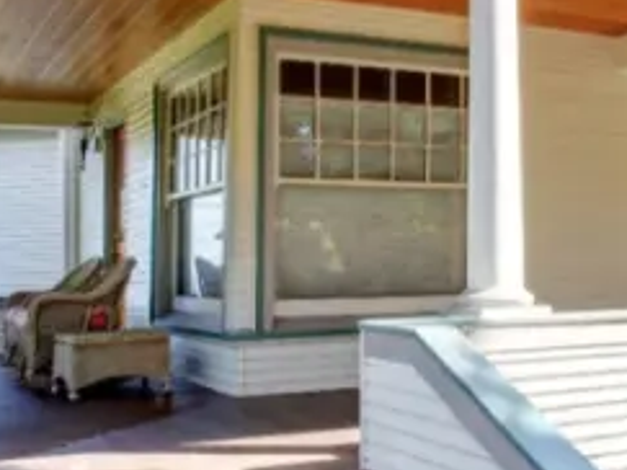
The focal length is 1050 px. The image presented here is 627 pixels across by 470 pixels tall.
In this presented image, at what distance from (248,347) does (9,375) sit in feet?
9.40

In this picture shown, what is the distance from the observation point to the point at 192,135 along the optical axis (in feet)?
24.7

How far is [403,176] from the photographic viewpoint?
6767 mm

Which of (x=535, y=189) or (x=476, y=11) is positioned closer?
(x=476, y=11)

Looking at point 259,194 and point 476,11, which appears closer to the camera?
point 476,11

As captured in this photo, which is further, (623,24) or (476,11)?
(623,24)

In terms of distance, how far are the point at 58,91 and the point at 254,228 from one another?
4733 millimetres

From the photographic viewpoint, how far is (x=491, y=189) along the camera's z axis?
4245mm

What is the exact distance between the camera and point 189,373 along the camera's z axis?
23.6 feet

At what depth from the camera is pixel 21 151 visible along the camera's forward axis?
13315mm

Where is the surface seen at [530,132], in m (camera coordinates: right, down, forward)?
(1.47, -0.69, 6.99)

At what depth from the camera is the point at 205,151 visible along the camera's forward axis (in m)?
7.20

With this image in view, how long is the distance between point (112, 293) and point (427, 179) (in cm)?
223

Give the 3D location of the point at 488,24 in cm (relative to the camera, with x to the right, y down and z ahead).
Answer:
(72, -86, 426)

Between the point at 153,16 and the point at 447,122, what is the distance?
2.05 m

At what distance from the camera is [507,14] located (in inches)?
168

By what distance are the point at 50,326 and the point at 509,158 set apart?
4077mm

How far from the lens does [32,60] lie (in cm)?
887

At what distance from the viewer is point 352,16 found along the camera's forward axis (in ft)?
21.5

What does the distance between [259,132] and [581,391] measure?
9.29 feet

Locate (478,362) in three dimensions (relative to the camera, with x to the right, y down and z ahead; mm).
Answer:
(589, 453, 3665)
